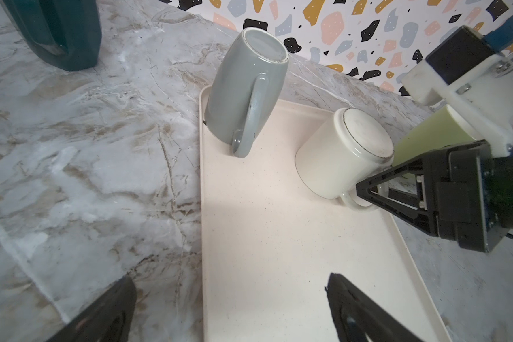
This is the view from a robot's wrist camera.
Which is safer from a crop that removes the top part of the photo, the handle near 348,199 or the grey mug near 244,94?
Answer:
the handle
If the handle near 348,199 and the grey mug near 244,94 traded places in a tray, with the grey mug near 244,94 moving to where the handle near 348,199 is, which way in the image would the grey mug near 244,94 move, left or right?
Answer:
right
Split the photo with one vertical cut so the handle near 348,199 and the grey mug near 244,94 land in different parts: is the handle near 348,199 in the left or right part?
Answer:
right
